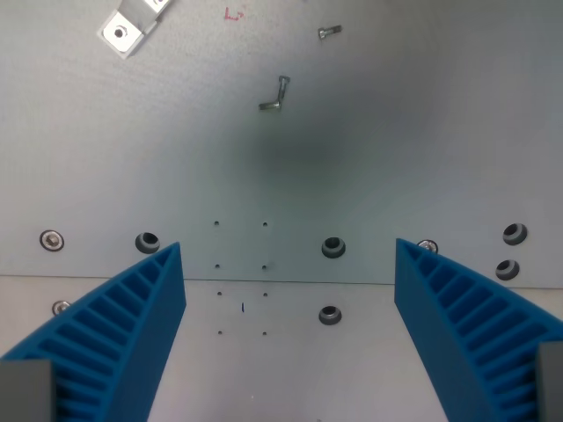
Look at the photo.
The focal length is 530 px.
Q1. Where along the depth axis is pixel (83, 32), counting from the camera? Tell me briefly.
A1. Maybe 337 mm.

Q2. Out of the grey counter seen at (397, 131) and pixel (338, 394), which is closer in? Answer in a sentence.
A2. It's the grey counter seen at (397, 131).

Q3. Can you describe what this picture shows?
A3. A robot gripper's two blue ridged fingers reach over a pale grey surface with a seam, several round holes, a few small loose screws, a red mark and a white piece with a hole at the top left.

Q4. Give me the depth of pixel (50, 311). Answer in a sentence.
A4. It's roughly 415 mm from the lens.

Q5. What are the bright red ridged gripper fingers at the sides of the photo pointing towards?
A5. The ridged gripper fingers are blue, not red, and they point in towards the middle of the view.

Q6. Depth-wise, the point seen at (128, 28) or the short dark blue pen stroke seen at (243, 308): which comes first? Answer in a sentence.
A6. The point seen at (128, 28) is closer to the camera.

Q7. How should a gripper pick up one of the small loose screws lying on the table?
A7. Close the fingertips gently across its thin shaft, keeping them low and near the table surface.

